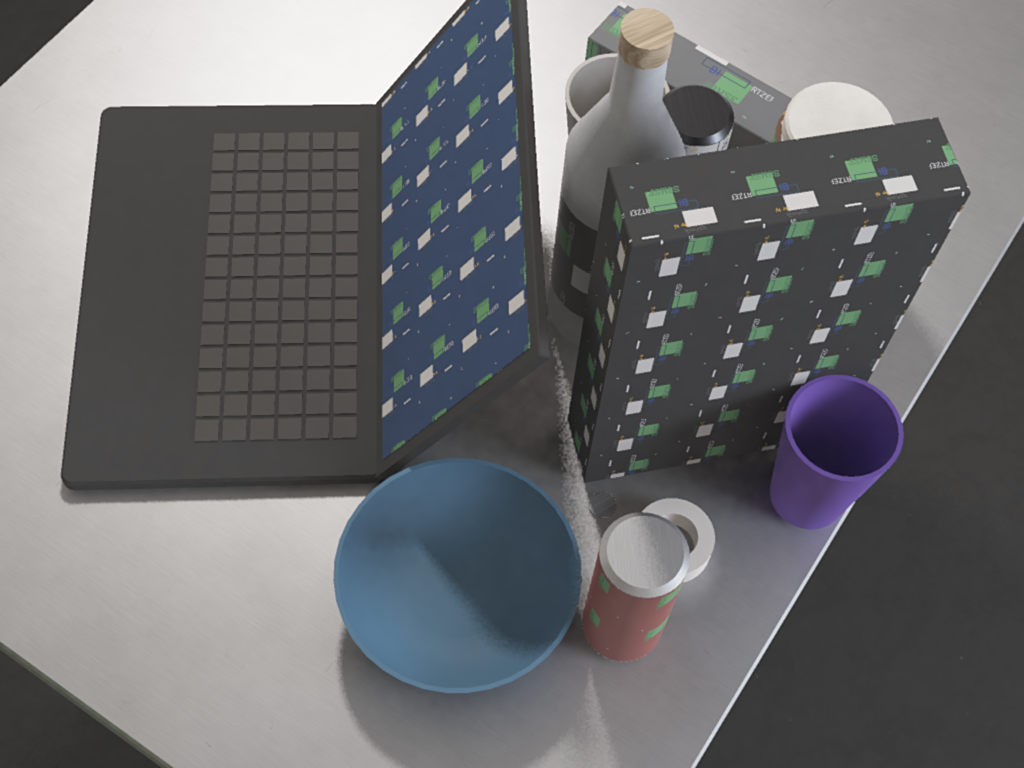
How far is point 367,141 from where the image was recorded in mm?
1119

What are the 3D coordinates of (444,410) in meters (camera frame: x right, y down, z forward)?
(-0.043, 0.017, 0.925)

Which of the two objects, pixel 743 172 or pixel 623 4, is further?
pixel 623 4

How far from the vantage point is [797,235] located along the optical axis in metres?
0.77

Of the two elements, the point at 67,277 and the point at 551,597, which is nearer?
the point at 551,597

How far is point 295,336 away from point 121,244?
0.503 ft

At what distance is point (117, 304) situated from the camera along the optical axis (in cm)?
104.3

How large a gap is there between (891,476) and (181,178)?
3.648 feet

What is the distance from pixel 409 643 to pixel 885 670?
984 mm

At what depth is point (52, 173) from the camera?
110.9 centimetres

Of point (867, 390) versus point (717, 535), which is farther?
point (717, 535)

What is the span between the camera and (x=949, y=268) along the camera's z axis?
109.9cm

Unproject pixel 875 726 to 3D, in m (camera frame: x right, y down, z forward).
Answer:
(0.433, 0.408, 1.722)

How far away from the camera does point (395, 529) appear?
0.97 m

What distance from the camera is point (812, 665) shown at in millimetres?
1754

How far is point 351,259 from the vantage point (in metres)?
1.07

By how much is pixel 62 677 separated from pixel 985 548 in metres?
1.27
